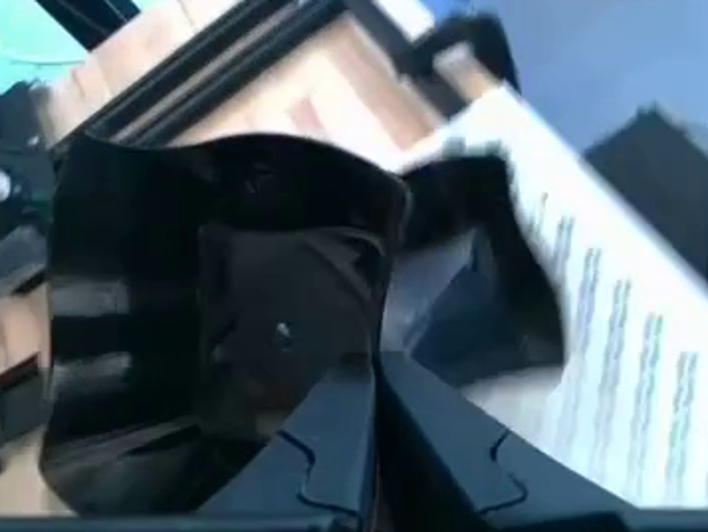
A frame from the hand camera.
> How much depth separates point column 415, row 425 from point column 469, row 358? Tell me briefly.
By about 128 mm.
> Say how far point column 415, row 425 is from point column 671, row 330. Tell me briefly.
170 mm or so.
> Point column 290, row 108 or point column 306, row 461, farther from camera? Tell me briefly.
Point column 290, row 108 lies farther out.
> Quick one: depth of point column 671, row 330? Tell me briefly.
About 218 mm.
